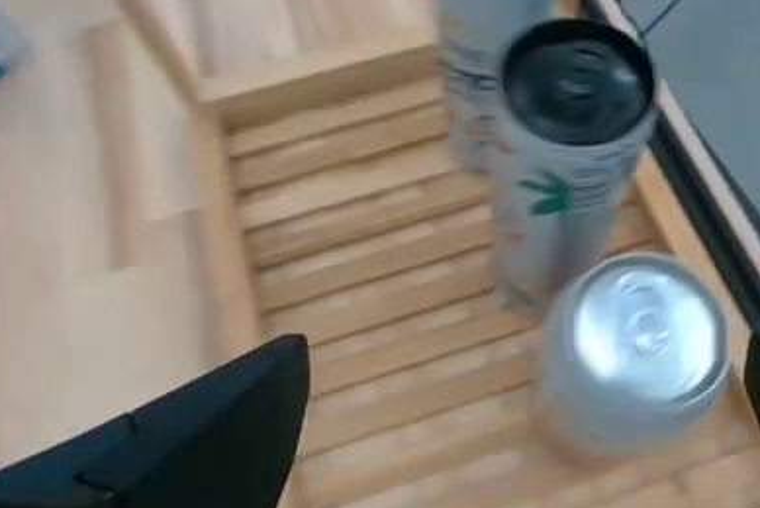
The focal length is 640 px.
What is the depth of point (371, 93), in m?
0.41
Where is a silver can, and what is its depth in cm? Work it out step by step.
Position in the image: (633, 363)
Opposite edges: (632, 254), (632, 454)
Size in the image = 454 - 254 = 200 px
True size ≈ 6.8 cm
Distance = focal length · true size / size in the image = 640 · 6.8 / 200 = 21.8 cm
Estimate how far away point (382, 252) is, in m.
0.36
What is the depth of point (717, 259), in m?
0.35
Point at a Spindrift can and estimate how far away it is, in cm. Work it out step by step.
Position in the image: (572, 126)
Opposite edges: (489, 159), (632, 173)
Size in the image = √((632 - 489)² + (173 - 159)²) = 144 px
True size ≈ 5.2 cm
Distance = focal length · true size / size in the image = 640 · 5.2 / 144 = 23.1 cm
